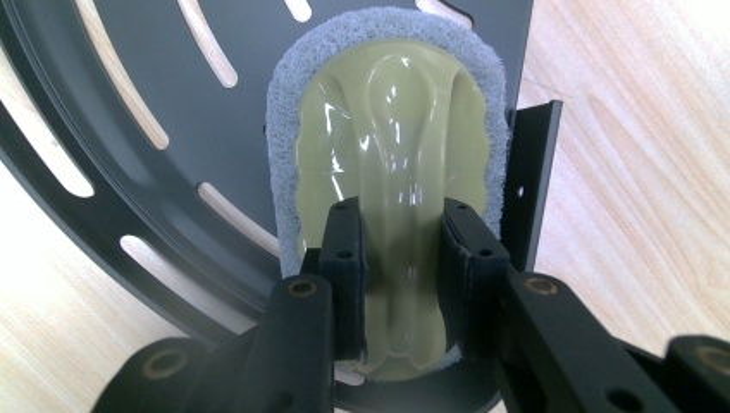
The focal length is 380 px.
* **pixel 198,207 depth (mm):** 167
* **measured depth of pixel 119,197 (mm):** 162
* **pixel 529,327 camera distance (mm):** 63
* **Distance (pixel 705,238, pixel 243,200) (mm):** 207
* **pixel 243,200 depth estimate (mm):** 166
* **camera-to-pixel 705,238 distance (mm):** 167
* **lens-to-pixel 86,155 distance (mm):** 159
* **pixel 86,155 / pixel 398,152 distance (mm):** 145
